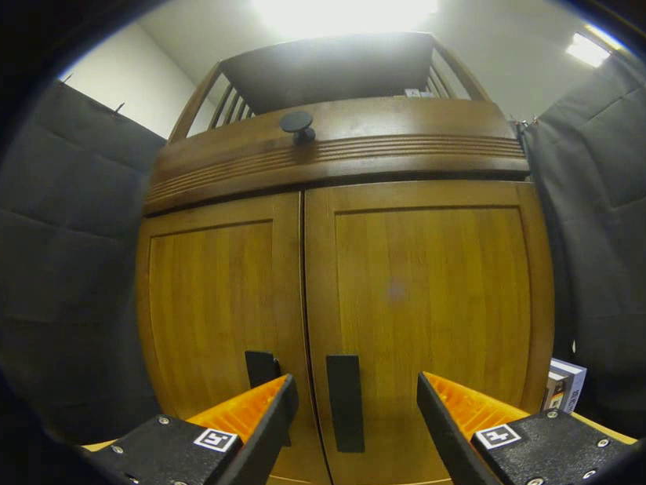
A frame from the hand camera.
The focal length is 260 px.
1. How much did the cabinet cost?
Can't tell from the photo
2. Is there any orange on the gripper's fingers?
Yes, the gripper's fingers have orange parts.
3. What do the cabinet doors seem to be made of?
Wood
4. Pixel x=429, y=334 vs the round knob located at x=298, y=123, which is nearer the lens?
pixel x=429, y=334
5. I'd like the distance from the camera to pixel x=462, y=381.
19.5 cm
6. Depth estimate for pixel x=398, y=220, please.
24.6 cm
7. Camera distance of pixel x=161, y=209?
31.3 cm
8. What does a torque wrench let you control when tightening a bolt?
It lets you control how much turning force is applied to the bolt.
